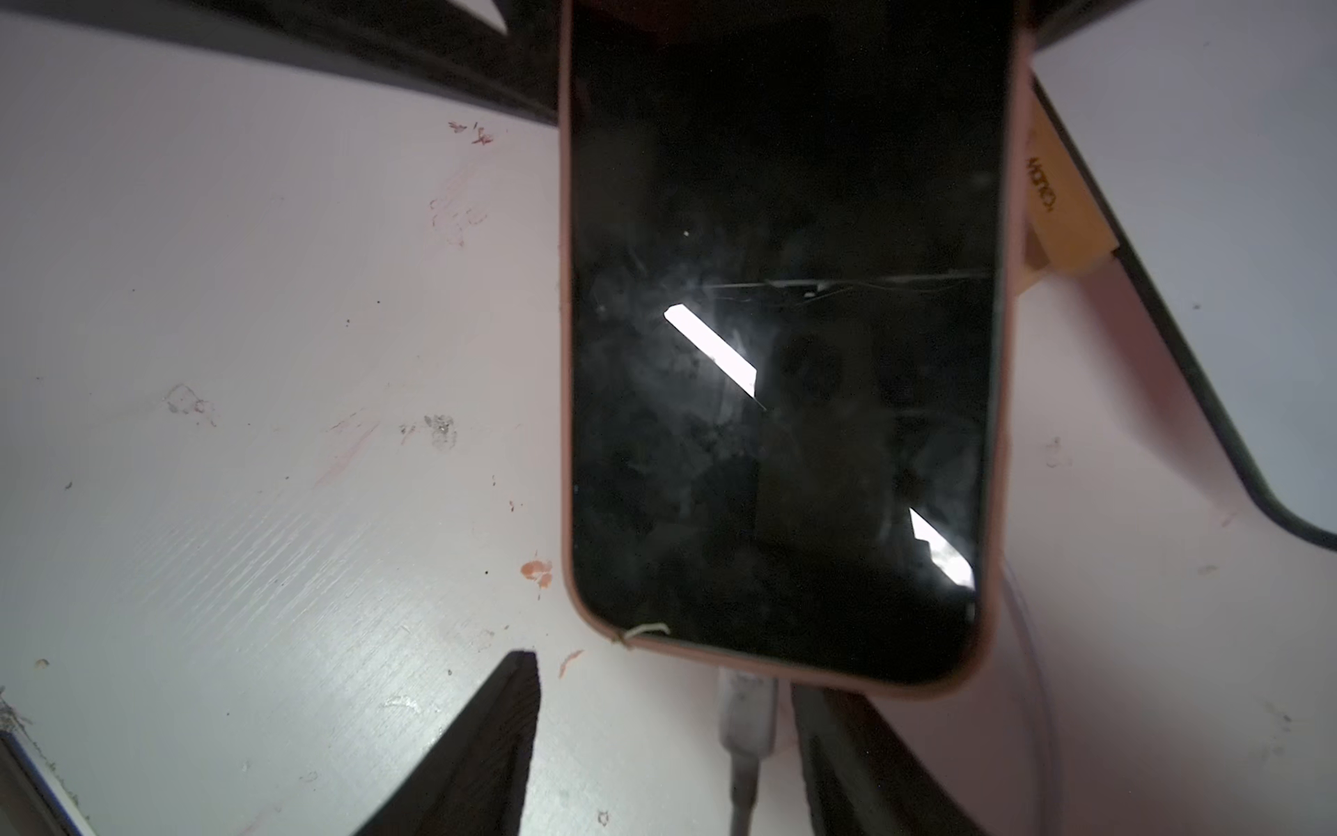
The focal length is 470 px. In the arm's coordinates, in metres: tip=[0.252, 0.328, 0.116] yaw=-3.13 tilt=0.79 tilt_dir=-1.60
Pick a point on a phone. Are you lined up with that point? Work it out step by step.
Phone: at (791, 146)
Where the gripper would land if lowered vertically: (650, 629)
Gap right in the image ≈ 0.016 m
Gap up in the image ≈ 0.076 m
Image right, in the arm's axes = (cos(yaw), sin(yaw)) = (cos(-3.13), sin(-3.13)) = (-1.000, -0.012)
Image up, in the arm's axes = (-sin(yaw), cos(yaw)) = (0.012, -1.000)
Move = gap right × image right + gap up × image up = 0.016 × (-1.000, -0.012) + 0.076 × (0.012, -1.000) = (-0.015, -0.076) m
Goal = tip + move = (0.252, 0.328) + (-0.015, -0.076) = (0.237, 0.252) m
Length of the move = √((-0.015)² + (-0.076)²) = 0.077 m
Lined up (within 0.02 m)? 0.077 ≥ 0.02, so no
